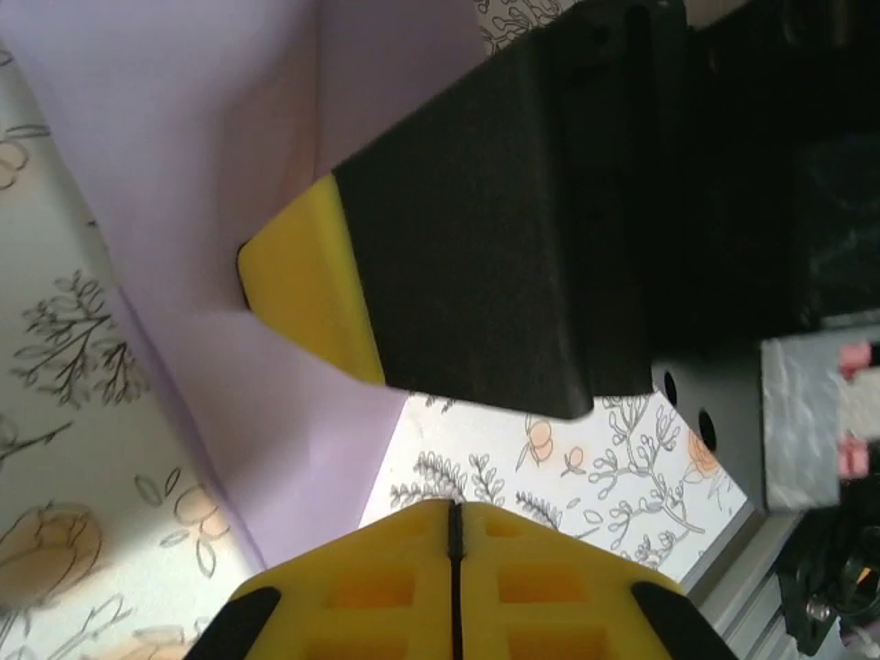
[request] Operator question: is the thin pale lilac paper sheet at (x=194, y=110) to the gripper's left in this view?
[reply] Yes
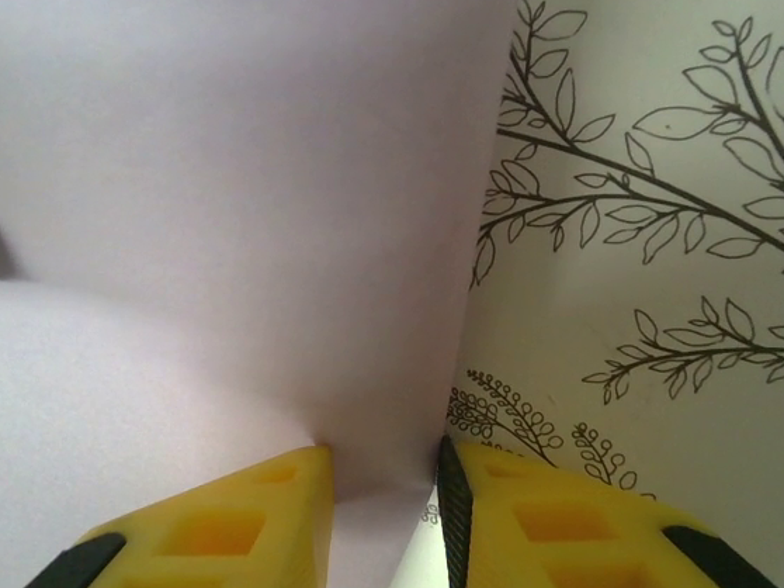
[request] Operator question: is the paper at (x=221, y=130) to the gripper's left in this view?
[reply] Yes
